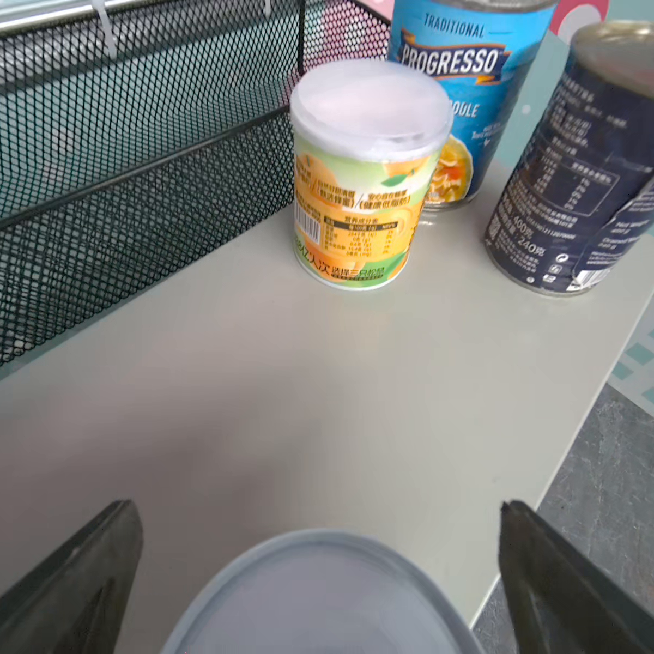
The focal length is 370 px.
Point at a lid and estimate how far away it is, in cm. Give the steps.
Position in the image: (369, 107)
Edges: (290, 110), (452, 110)
Apparent size = 452 - 290 = 162 px
True size ≈ 7.3 cm
Depth = focal length × true size / apparent size = 370 × 7.3 / 162 = 16.7 cm
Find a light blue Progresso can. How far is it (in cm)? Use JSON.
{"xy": [467, 42], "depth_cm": 18.3}
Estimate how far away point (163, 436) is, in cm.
16.3
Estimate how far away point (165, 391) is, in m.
0.175
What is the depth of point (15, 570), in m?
0.133
